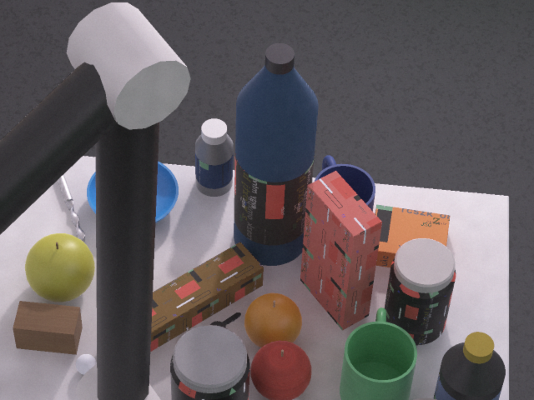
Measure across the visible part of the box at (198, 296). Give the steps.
Actual span ≈ 5.6 cm
Edges: (185, 273), (210, 315)
Span in the image = √((210 - 185)² + (315 - 273)²) = 49 px
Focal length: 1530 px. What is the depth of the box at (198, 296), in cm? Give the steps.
Depth = focal length × actual span / span in the image = 1530 × 5.6 / 49 = 174.9 cm
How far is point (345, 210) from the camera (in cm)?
162.2
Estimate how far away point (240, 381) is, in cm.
156.8
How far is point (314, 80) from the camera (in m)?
2.814
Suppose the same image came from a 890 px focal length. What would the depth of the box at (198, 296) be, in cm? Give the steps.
Depth = focal length × actual span / span in the image = 890 × 5.6 / 49 = 101.7 cm
